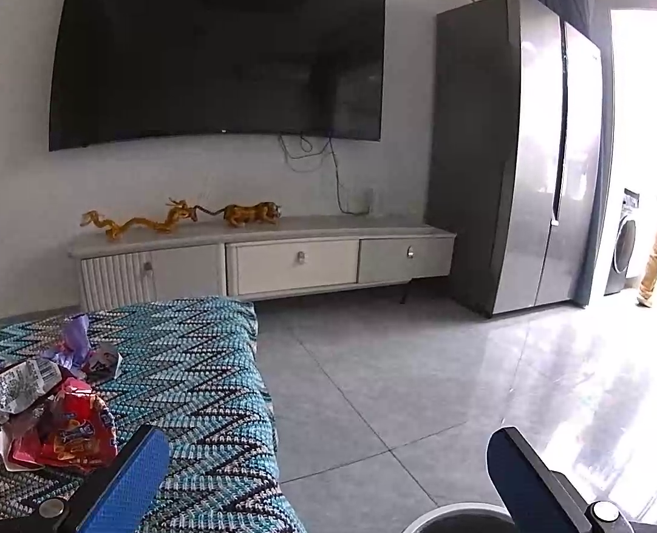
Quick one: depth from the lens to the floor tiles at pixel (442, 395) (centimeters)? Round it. 113 centimeters
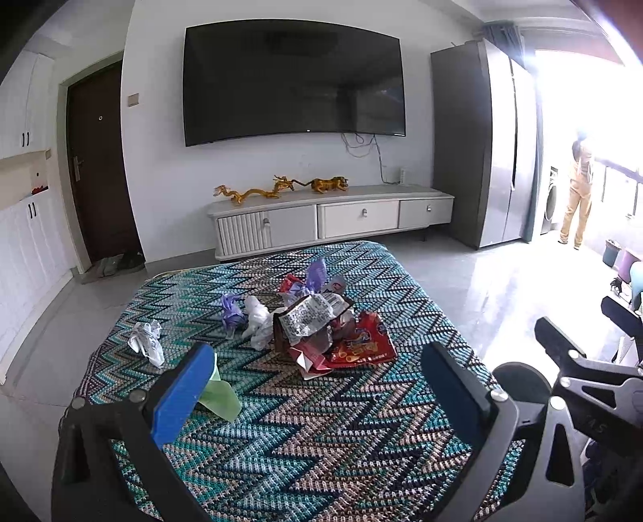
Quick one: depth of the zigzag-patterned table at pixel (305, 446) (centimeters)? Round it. 19 centimeters
